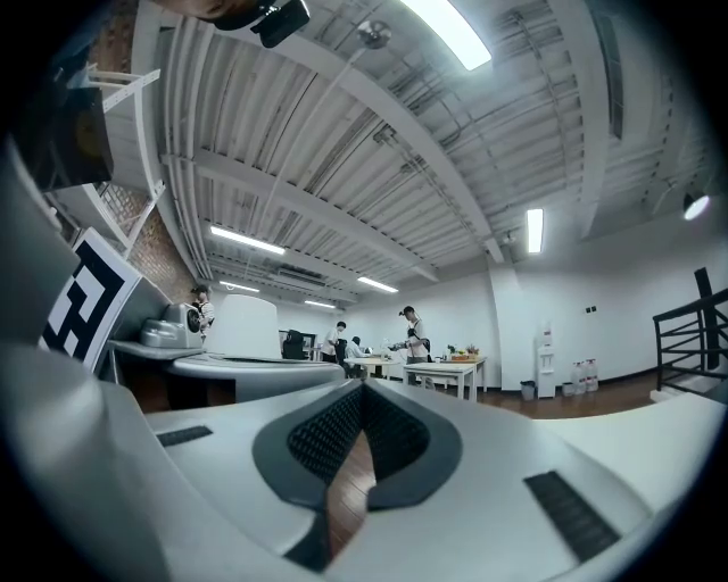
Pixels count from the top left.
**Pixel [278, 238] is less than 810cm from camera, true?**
Yes.

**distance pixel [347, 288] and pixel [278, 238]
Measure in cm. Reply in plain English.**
The segment joining pixel [347, 288] and pixel [278, 238] has a length of 300cm.

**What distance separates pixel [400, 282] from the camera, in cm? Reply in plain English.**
Measured from the camera, pixel [400, 282] is 513cm away.

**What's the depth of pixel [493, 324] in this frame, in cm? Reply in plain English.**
The range from the camera to pixel [493, 324] is 305cm.

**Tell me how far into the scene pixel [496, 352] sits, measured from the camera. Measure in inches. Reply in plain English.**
From the viewpoint of this photo, pixel [496, 352] is 113in away.

